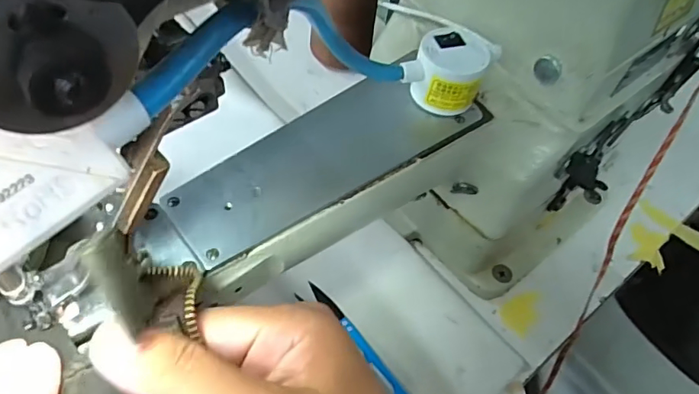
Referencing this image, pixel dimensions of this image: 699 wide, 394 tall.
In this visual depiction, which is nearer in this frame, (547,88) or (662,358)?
(547,88)

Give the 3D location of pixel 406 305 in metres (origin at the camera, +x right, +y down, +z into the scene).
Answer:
(0.040, 0.075, 0.360)

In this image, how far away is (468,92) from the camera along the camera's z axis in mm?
267

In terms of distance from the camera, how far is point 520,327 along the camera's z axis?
378 mm

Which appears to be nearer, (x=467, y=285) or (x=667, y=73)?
(x=667, y=73)

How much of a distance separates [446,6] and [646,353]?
0.500m

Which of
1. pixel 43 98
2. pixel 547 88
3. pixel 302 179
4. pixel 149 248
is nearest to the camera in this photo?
pixel 43 98

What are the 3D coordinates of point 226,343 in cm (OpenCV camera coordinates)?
(-4.5, 5.3, 18.9)

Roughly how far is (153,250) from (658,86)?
12.56 inches

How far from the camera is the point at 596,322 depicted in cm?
58.9

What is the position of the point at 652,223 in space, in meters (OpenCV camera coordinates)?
(0.260, 0.023, 0.443)

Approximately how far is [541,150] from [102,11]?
0.251m

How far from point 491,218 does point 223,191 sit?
0.598 ft

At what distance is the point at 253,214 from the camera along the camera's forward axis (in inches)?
9.18

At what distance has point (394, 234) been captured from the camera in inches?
15.34

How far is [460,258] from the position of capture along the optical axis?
0.387 metres

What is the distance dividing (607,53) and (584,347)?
439 millimetres

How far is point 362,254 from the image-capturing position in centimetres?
37.6

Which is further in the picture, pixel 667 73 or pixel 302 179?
pixel 667 73

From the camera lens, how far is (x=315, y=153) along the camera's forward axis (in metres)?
0.256

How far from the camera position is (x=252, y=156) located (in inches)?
9.85

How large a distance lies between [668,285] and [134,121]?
584 millimetres

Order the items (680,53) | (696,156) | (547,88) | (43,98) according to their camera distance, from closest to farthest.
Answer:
(43,98), (547,88), (680,53), (696,156)
